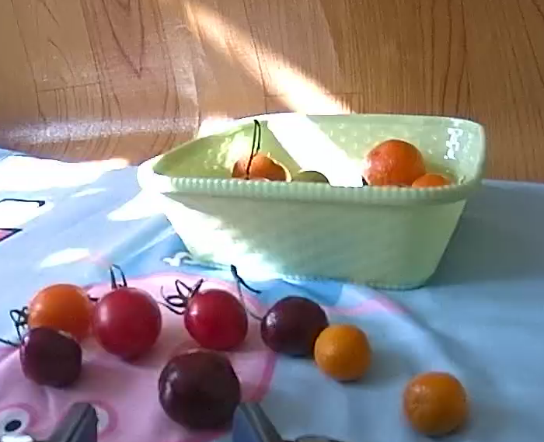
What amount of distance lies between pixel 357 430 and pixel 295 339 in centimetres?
4.5

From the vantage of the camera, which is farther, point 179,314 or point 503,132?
point 503,132

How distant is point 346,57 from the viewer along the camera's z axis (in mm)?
434

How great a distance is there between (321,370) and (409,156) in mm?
172

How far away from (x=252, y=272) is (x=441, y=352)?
103 mm

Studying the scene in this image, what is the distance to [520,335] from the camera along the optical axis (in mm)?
208

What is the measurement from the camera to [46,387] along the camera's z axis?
20.0 centimetres

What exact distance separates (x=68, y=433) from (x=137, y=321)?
0.385 feet

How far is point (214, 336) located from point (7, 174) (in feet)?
1.14

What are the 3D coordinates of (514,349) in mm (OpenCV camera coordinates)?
(93, 45, 201)

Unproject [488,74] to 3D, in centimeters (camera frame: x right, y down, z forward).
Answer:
(16.2, -10.9, 39.7)

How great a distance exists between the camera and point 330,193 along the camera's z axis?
0.23m

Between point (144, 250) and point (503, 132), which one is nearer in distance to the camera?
point (144, 250)

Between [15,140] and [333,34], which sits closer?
[333,34]

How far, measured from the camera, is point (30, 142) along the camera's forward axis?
21.25 inches

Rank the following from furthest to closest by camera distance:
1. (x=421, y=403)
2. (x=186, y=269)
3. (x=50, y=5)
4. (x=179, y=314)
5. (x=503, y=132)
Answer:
(x=50, y=5) → (x=503, y=132) → (x=186, y=269) → (x=179, y=314) → (x=421, y=403)

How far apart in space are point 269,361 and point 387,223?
7.2cm

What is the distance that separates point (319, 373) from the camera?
0.650ft

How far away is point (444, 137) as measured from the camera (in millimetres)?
344

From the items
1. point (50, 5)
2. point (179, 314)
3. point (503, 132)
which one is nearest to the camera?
point (179, 314)

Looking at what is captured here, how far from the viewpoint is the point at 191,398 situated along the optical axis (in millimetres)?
173

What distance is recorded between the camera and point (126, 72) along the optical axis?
506 mm

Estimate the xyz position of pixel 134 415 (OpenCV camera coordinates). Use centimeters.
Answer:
(-4.6, 6.6, 18.4)
